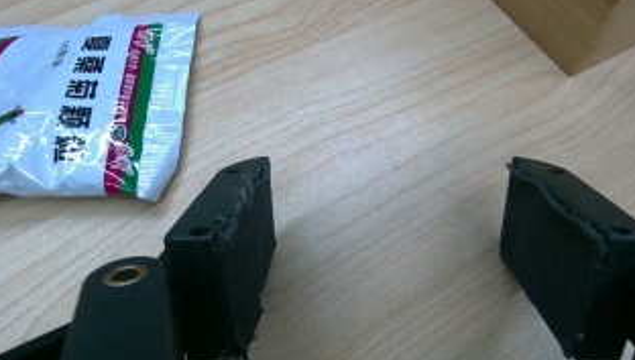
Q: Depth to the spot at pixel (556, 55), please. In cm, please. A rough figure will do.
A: The camera is 12 cm from the spot at pixel (556, 55).
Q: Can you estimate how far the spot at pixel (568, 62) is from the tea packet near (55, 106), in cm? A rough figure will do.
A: It comes to 14 cm.
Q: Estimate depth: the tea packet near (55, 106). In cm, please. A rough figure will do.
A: 12 cm, roughly.
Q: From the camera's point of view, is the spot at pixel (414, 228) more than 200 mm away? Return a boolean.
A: False
